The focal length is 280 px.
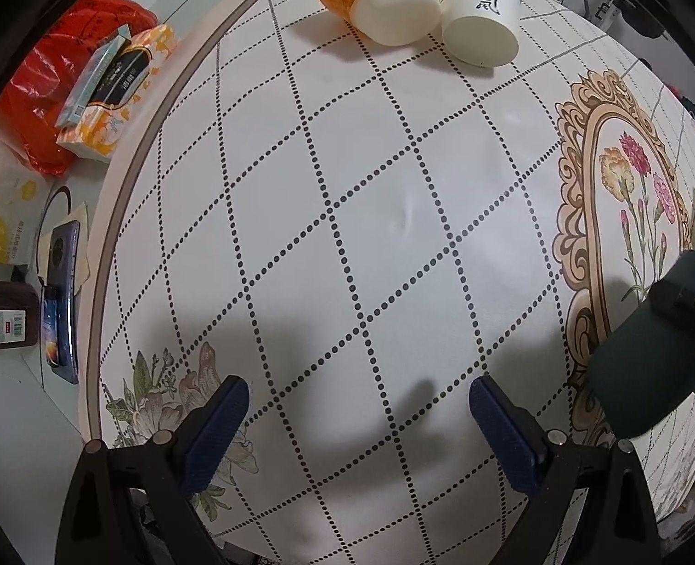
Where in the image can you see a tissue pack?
[111, 90]

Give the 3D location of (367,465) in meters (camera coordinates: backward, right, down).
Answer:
(-0.214, 0.016, 0.163)

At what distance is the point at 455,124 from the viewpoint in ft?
0.752

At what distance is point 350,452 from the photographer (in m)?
0.217

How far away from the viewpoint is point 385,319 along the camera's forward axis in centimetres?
22.3

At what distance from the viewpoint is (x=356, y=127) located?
23.8 centimetres

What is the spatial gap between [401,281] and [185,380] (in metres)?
0.228

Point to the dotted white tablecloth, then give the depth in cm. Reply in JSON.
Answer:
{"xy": [355, 213], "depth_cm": 23.2}

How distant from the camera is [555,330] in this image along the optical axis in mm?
207

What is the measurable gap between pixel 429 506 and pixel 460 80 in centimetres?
44.7

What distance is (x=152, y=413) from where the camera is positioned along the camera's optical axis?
0.239 metres

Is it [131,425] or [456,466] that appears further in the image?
[131,425]

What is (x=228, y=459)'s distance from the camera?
226mm

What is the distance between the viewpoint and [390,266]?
22.6cm

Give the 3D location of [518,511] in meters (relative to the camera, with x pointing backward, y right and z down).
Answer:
(-0.190, 0.189, 0.254)

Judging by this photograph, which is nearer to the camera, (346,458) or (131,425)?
(346,458)

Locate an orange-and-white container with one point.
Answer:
[379, 7]

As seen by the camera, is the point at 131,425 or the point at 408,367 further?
the point at 131,425

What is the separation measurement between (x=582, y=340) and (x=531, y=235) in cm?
11.8

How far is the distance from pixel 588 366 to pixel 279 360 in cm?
30.4
